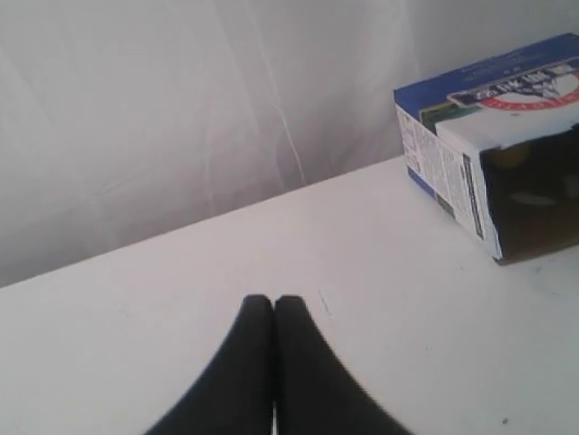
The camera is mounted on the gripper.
**Question:** At what distance from the camera does point (x=43, y=296) appear in centimeters? Roughly is fine.
**Answer:** 71 cm, roughly.

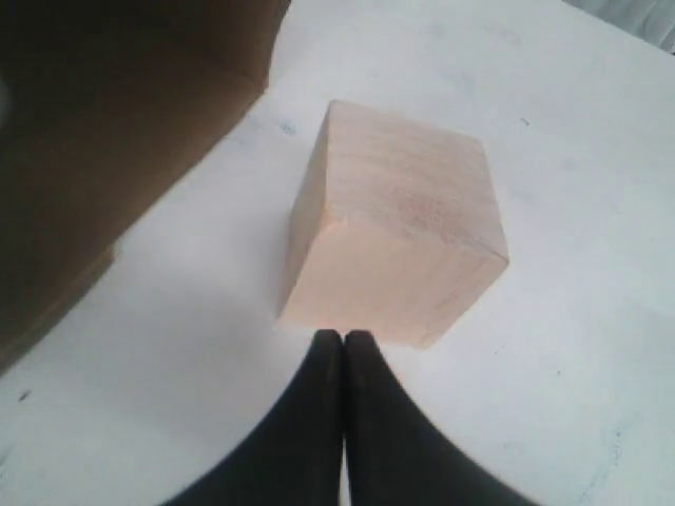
**Question:** At what distance from the camera does point (x=565, y=123) appear in centimeters? Roughly is fine.
**Answer:** 35 cm, roughly.

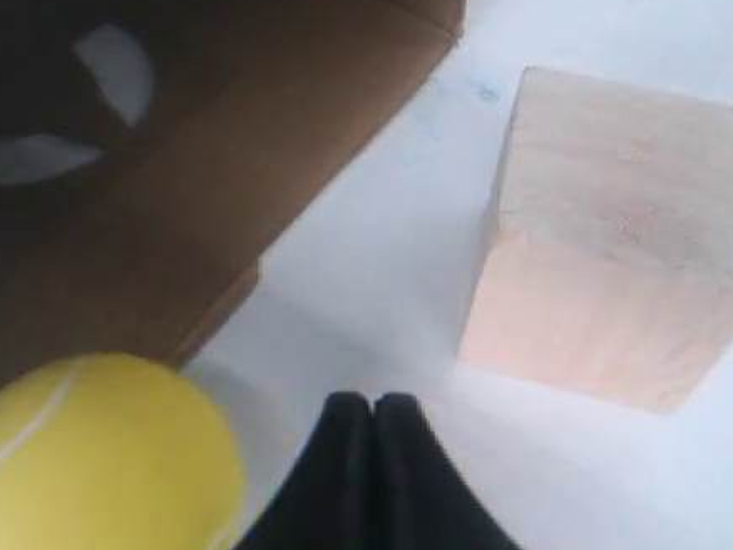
**Question:** At what distance from the camera does point (x=141, y=423) appear in centimeters? Roughly is fine.
**Answer:** 16 cm, roughly.

